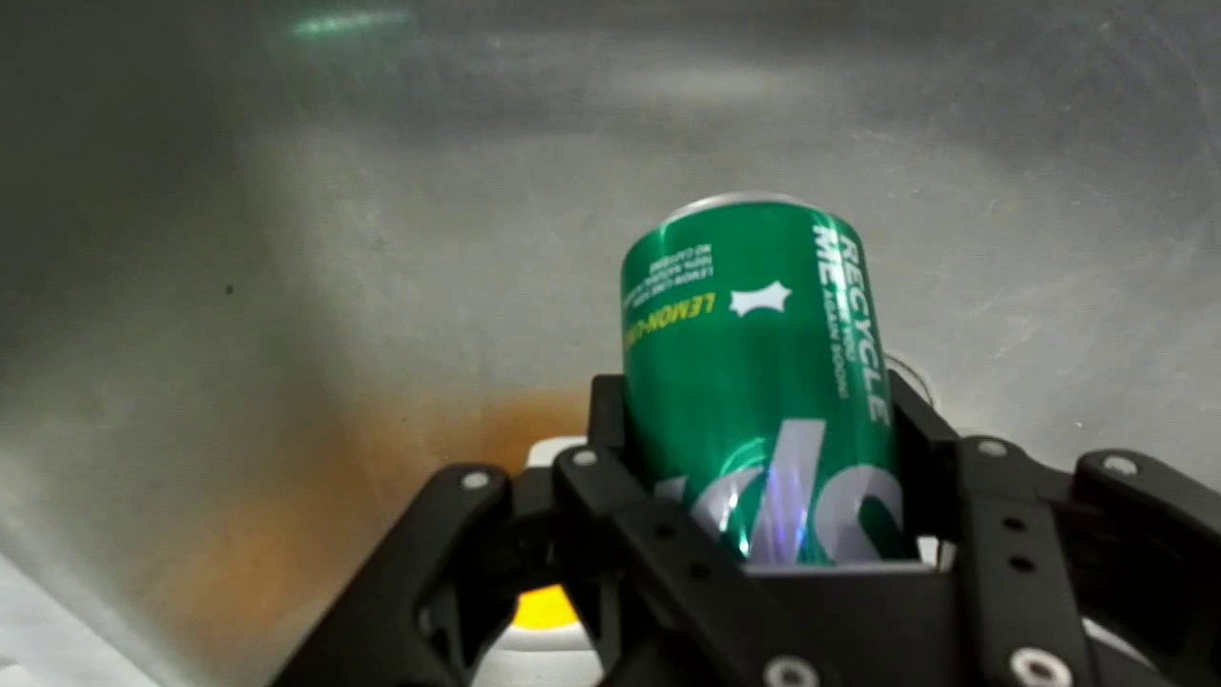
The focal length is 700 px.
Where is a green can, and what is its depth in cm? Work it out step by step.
Pixel: (752, 344)
Edge pixels: (625, 399), (885, 366)
Apparent size = sqrt((885 - 625)^2 + (399 - 366)^2) = 262 px
Real size ≈ 5.3 cm
Distance from the camera = focal length * real size / apparent size = 700 * 5.3 / 262 = 14.2 cm
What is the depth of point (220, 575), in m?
0.16
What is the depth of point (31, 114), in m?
0.11
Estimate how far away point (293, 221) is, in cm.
19.2
